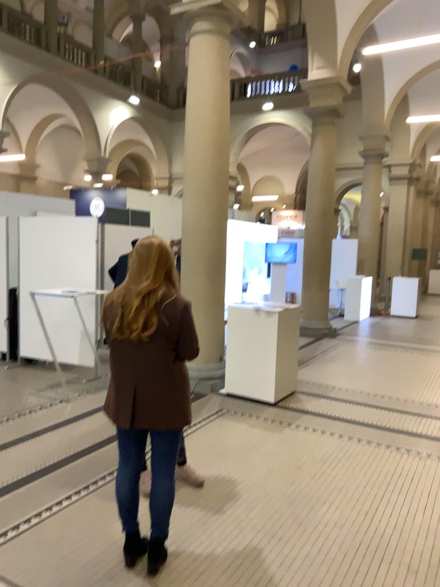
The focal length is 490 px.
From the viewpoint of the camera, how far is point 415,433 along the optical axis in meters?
4.36

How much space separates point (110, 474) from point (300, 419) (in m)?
1.95

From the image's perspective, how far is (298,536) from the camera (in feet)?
9.09

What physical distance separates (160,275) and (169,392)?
1.83 feet

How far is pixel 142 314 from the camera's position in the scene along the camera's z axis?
2.25 meters

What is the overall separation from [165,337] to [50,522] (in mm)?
1432

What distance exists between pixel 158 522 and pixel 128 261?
130 centimetres

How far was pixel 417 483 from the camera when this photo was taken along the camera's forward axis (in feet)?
11.3

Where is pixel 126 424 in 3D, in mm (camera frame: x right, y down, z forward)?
(-454, 634, 2342)

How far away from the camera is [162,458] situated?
2.39 meters

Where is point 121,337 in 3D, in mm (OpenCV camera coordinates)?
(-469, 214, 2307)

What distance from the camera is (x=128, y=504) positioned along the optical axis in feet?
8.02

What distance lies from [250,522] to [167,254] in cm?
169

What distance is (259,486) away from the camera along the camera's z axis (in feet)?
11.0

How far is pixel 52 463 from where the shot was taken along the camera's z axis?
3555mm

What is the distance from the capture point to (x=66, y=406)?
16.3 feet

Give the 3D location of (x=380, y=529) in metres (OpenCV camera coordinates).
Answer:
(0.93, 1.39, 2.87)

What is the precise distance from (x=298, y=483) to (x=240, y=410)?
4.97ft
